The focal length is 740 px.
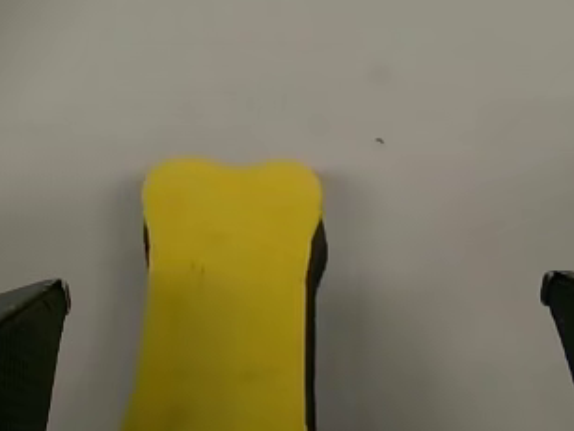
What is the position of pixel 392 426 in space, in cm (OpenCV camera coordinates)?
(1.9, 3.9, 13.8)

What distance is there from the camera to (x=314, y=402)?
13.5cm

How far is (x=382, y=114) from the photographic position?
0.577ft

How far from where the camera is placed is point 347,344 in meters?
0.146

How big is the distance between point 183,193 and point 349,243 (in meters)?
0.037

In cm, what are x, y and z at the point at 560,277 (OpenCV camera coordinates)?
(3.7, 0.8, 10.3)

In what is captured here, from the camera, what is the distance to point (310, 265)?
140 millimetres

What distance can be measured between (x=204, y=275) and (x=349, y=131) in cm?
5.6

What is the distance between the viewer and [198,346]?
12.9 cm

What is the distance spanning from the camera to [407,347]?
145mm

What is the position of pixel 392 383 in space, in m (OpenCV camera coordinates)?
(0.020, 0.032, 0.142)

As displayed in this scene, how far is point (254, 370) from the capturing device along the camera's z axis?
0.128 m

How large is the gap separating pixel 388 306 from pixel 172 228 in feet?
0.151

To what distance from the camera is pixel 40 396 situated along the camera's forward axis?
8.9cm

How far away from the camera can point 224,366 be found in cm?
12.8

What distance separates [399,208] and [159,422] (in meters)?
0.071

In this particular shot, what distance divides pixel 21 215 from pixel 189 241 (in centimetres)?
4.1
